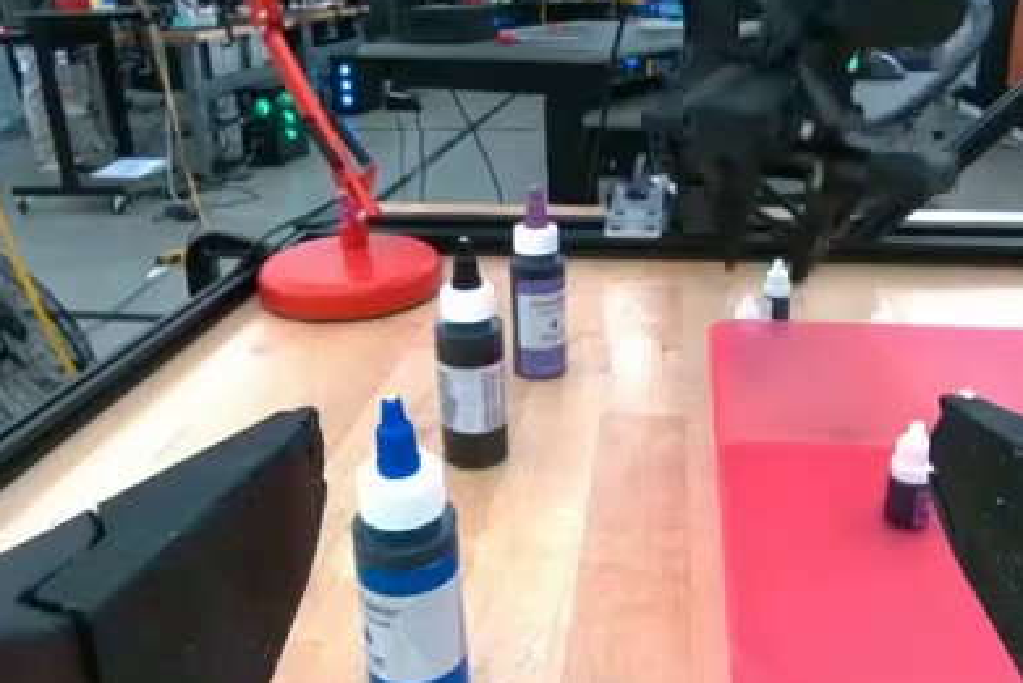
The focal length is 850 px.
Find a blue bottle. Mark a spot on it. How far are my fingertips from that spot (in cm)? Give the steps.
Where the fingertips would meet: pixel (622, 423), depth ≈ 11.0 cm
Blue bottle: pixel (406, 542), depth ≈ 26.6 cm
Ahead = object depth − fingertip depth = 26.6 − 11.0 = 15.6 cm
Right of the fingertips ≈ -5.3 cm
Down from the fingertips ≈ 6.5 cm
Total distance = √(ahead² + right² + down²) = √(15.6² + (-5.3)² + 6.5²) = 17.7 cm
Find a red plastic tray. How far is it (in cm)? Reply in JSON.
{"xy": [864, 647], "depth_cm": 32.5}
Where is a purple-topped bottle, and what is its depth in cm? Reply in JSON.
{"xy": [540, 265], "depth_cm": 51.5}
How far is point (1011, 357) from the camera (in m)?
0.553
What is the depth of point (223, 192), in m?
3.728
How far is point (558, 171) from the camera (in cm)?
119.4
